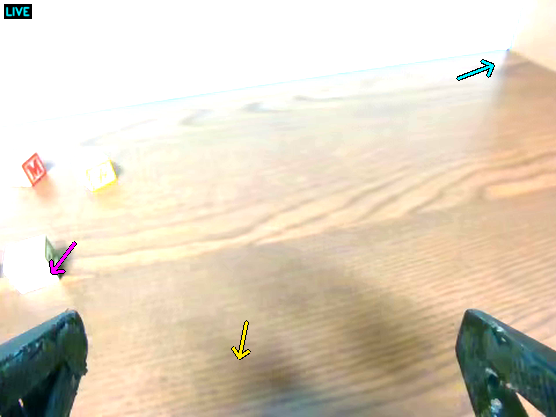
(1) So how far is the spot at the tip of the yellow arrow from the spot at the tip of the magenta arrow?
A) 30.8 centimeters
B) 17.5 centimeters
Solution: B) 17.5 centimeters
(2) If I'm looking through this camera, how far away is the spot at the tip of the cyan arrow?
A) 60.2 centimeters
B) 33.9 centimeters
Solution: A) 60.2 centimeters
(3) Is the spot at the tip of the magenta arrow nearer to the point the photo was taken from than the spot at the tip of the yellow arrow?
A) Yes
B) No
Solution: B) No
